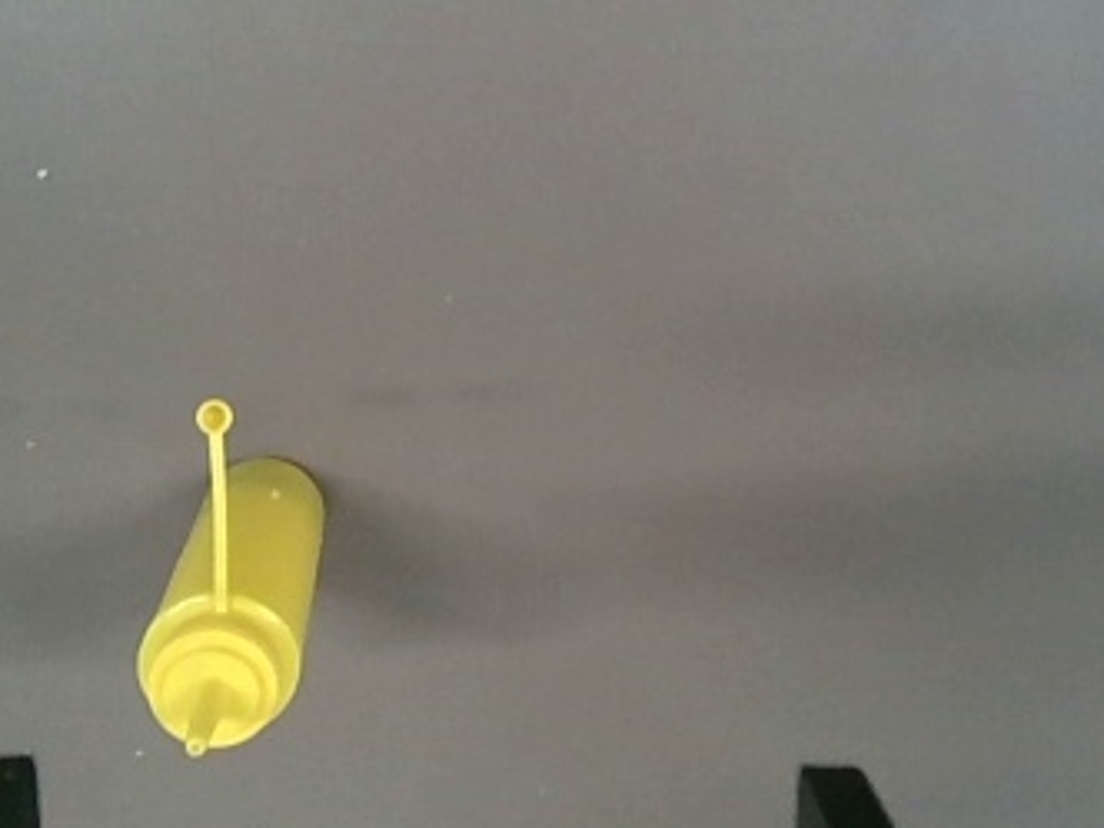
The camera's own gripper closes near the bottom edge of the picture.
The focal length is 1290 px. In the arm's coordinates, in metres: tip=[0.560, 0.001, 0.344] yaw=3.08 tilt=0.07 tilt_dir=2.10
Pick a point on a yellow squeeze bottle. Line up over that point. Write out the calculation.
Yellow squeeze bottle: pixel (231, 626)
Where the gripper would land: (443, 324)
Error right in the picture ≈ -0.062 m
Error up in the picture ≈ -0.062 m
Picture right, in the arm's axes = (cos(yaw), sin(yaw)) = (cos(3.08), sin(3.08)) = (-0.998, 0.062)
Picture up, in the arm's axes = (-sin(yaw), cos(yaw)) = (-0.062, -0.998)
Move = error right × picture right + error up × picture up = -0.062 × (-0.998, 0.062) + (-0.062) × (-0.062, -0.998) = (0.066, 0.058) m
New position = tip + move = (0.560, 0.001) + (0.066, 0.058) = (0.626, 0.059) m
Length of the move = √(0.066² + 0.058²) = 0.088 m
Lined up before the move (within 0.02 m)? 0.088 ≥ 0.02, so no
